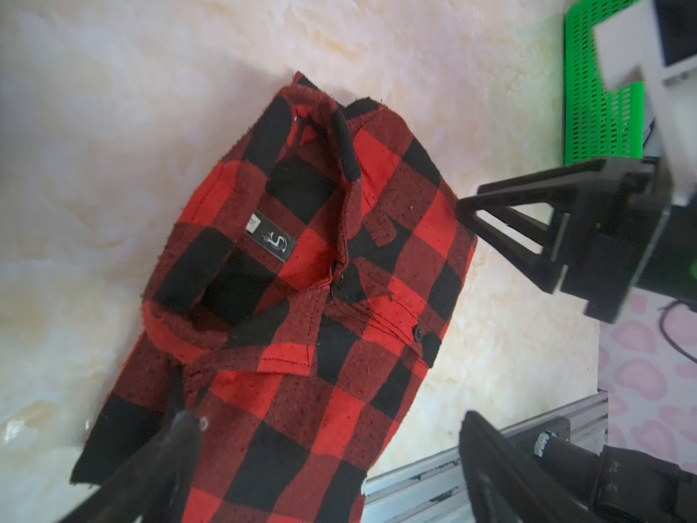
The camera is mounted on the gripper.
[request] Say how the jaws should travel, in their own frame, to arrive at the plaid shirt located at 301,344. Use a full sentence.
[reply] You'd move 0.6 inches to the left, 1.6 inches down and 3.3 inches forward.
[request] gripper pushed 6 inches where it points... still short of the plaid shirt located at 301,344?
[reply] No.
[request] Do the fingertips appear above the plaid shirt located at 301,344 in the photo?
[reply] No.
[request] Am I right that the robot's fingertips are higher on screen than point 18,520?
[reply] Yes.
